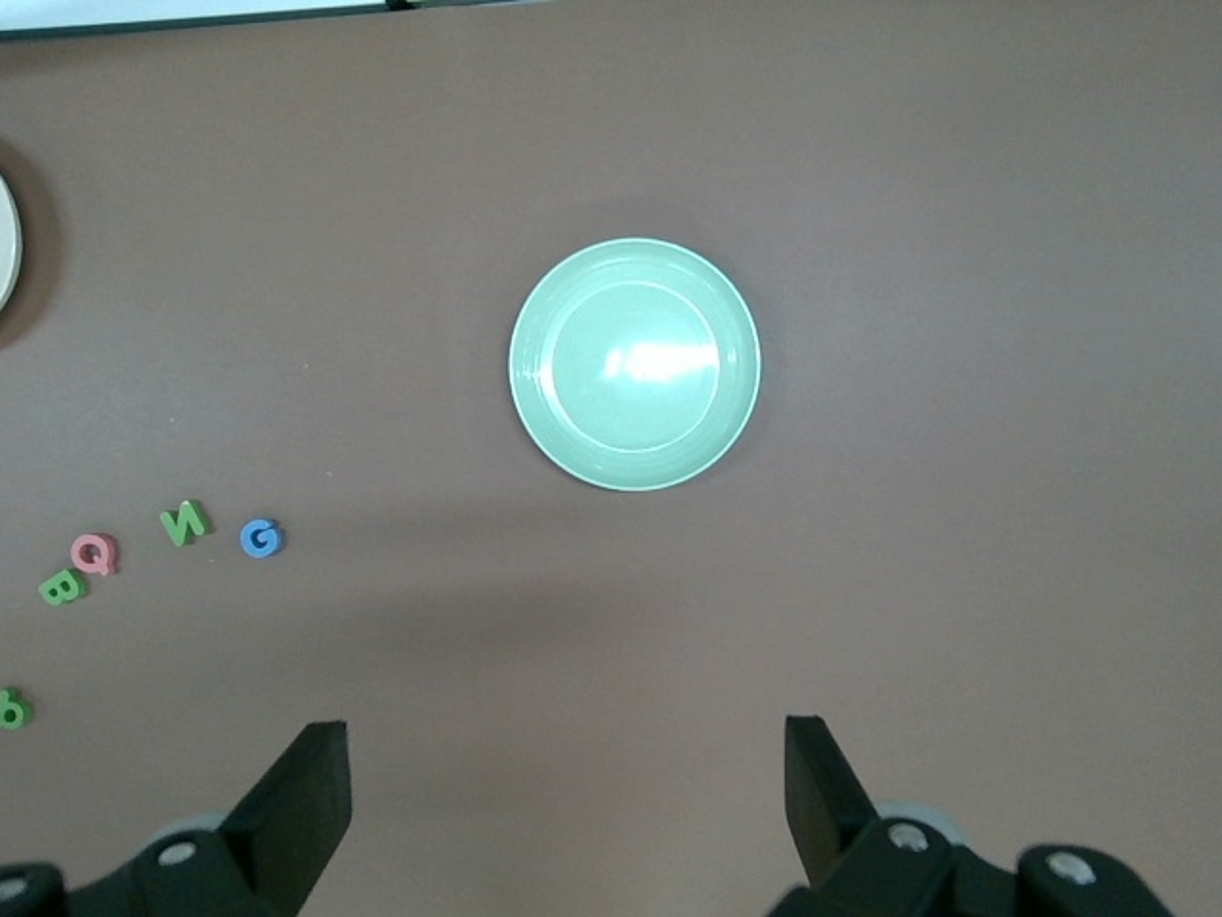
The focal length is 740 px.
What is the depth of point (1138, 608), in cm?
60.8
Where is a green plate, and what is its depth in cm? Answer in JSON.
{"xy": [634, 348], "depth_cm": 59.9}
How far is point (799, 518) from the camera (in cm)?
61.1
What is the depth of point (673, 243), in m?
0.600
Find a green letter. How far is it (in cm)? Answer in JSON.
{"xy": [188, 524], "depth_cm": 61.8}
